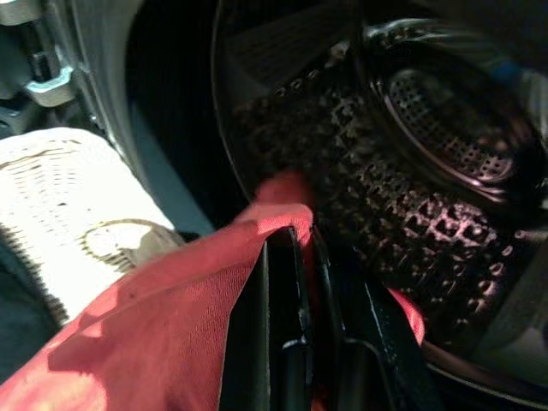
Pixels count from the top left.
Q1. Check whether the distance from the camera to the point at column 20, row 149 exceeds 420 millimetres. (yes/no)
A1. No.

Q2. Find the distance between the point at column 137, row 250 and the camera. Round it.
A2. 27 centimetres.

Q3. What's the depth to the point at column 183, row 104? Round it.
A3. 24 centimetres.

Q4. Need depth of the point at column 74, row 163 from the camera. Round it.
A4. 26 centimetres.

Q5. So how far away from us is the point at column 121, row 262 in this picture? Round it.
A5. 28 centimetres.

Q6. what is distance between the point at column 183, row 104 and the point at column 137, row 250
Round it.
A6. 12 centimetres.

